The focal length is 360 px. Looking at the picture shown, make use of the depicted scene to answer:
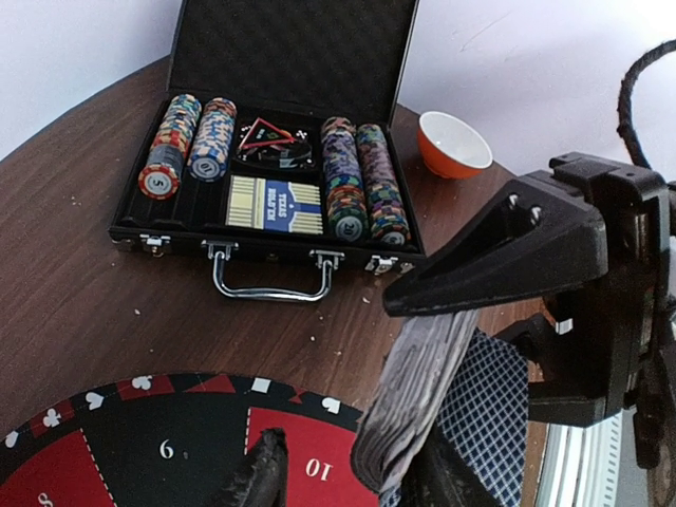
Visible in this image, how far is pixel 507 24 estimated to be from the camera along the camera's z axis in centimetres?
45.4

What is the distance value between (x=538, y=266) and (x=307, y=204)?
0.891 ft

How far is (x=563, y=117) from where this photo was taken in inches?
20.77

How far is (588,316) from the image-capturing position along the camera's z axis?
0.116m

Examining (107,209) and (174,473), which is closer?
(174,473)

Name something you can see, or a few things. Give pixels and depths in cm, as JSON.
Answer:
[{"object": "worktop", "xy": [86, 275], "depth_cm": 25.4}, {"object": "black case", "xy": [297, 63], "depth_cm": 39.3}, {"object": "orange bowl", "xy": [453, 143], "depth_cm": 49.7}]

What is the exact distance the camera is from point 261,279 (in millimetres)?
312

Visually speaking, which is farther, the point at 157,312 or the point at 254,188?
the point at 254,188

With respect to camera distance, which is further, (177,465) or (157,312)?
(157,312)

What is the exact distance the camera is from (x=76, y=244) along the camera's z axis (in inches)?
10.40

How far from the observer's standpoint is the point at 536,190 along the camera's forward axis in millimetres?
118

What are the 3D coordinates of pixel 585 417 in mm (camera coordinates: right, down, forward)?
(93, 60, 109)

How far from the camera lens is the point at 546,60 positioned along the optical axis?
471 mm

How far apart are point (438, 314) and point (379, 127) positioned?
14.47 inches

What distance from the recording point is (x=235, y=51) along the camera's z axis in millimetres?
364

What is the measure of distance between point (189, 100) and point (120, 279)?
21.7cm

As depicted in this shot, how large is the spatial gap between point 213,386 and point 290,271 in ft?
0.414

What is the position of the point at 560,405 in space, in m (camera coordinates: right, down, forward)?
(0.080, 0.053, 0.110)
